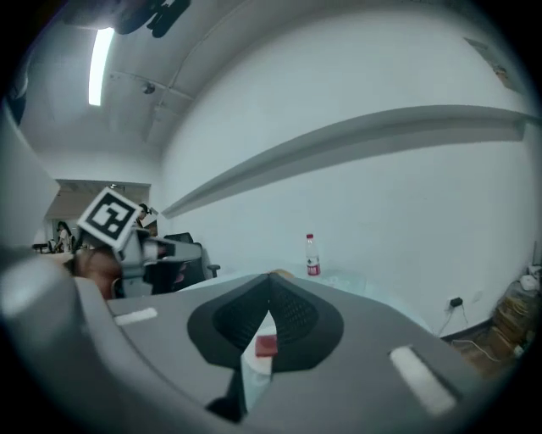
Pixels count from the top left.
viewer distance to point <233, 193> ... 113.2 centimetres
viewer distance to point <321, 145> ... 71.1 centimetres
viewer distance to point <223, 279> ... 70.0 centimetres
